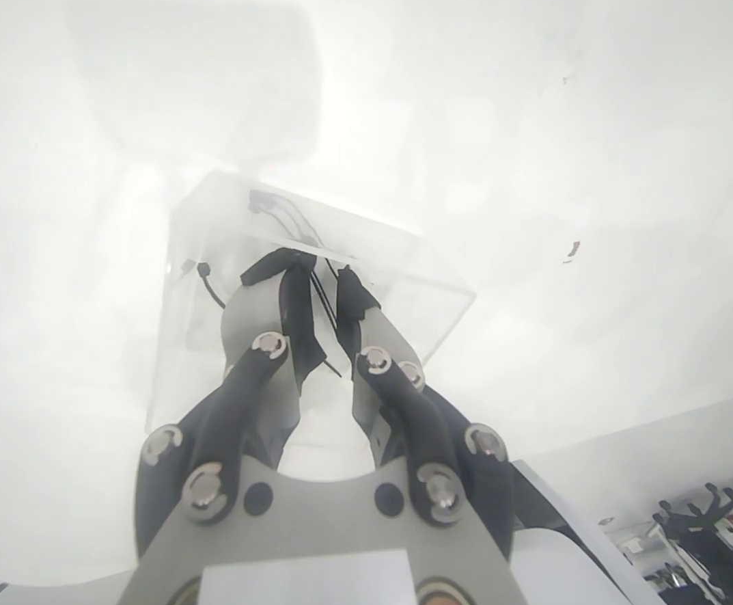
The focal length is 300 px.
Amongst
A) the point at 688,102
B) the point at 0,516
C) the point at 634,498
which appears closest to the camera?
the point at 688,102

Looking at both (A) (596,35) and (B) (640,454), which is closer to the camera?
(A) (596,35)

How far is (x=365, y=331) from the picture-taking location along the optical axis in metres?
0.106

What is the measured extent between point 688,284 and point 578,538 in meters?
0.286

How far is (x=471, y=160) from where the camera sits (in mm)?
122

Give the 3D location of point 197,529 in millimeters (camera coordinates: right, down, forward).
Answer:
(-31, 41, 55)

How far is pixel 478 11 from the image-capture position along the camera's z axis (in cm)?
9.4

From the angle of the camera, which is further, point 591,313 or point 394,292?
point 591,313

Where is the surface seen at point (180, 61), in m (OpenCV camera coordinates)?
(-0.056, -0.073, 0.080)

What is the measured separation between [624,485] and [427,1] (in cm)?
345.7

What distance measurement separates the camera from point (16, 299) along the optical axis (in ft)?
0.354

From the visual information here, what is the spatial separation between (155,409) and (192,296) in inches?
3.29

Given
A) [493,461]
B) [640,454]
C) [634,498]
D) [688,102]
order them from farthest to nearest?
[634,498] → [640,454] → [688,102] → [493,461]

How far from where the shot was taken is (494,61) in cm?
10.3

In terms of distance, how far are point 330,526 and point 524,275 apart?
14.7 centimetres

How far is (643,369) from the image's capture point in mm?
245

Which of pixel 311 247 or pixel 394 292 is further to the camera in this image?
pixel 394 292

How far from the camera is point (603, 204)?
150 millimetres

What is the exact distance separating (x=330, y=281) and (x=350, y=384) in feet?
0.246

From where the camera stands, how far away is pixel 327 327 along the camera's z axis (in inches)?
6.10

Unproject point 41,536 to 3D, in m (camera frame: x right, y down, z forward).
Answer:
(-0.248, 0.177, 0.213)

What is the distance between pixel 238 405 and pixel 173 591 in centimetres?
3.3

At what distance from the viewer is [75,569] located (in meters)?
0.255
